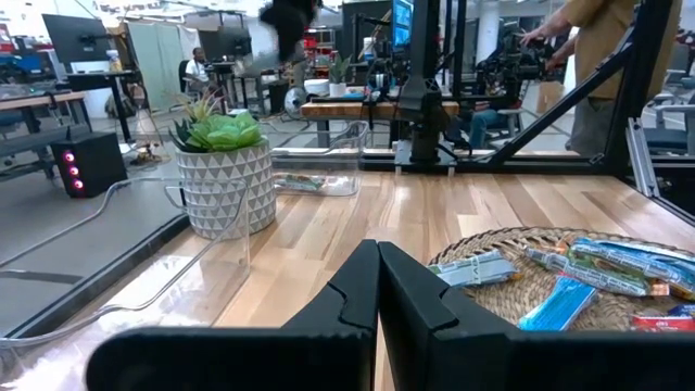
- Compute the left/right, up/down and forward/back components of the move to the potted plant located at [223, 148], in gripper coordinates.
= left: 178 mm, down: 40 mm, forward: 360 mm
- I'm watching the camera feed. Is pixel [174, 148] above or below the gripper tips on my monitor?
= above
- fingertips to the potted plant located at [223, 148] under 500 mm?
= yes
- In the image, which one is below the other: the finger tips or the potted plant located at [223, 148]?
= the finger tips
